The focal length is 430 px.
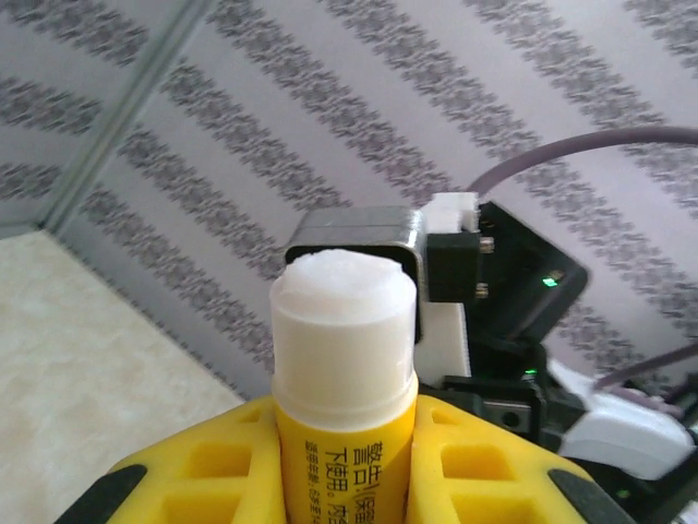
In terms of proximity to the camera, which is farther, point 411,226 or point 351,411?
point 411,226

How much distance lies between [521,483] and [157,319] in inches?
32.59

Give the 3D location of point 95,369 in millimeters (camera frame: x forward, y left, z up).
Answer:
(577, 334, -141)

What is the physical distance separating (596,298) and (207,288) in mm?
666

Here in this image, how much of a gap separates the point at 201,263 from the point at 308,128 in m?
0.304

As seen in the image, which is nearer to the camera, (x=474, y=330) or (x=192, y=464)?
(x=192, y=464)

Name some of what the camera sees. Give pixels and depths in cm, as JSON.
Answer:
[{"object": "yellow plastic glue stick", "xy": [344, 360], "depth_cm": 6.4}]

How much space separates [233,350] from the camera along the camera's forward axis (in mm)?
795

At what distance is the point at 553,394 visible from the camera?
0.260m

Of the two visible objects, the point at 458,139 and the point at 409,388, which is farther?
the point at 458,139

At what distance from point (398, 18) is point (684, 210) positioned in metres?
0.529

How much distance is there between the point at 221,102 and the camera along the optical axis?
705 millimetres

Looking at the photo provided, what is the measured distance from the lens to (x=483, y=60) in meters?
0.644

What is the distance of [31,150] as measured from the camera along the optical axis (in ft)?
2.073

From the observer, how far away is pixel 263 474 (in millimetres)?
64

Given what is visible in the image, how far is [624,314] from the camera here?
0.701 m

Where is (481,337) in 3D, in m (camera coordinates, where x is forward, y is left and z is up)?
(0.209, -0.068, -0.035)

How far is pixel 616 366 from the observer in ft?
2.370
